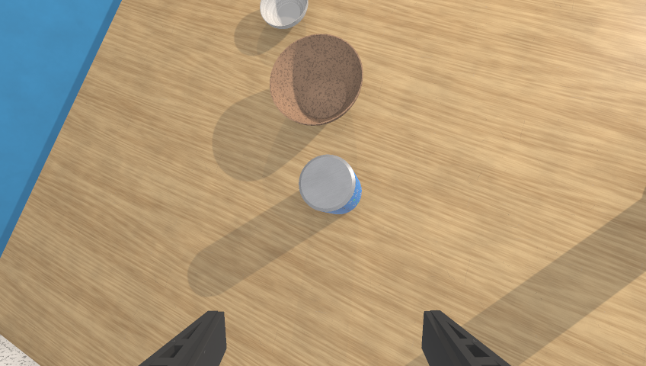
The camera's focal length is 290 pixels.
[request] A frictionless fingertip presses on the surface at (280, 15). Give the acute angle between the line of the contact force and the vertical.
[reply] 2°
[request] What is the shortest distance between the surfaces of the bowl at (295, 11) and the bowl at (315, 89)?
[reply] 6.6 cm
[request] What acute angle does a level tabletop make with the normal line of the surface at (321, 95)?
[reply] 90°
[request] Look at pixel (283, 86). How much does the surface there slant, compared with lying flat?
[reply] 62°
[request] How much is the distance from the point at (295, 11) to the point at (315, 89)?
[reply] 16.2 cm
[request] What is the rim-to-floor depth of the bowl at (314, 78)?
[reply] 5.9 cm
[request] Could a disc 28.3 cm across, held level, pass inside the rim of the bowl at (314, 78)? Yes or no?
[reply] no
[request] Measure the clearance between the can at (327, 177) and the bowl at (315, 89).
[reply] 5.8 cm
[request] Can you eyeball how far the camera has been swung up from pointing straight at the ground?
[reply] 14°
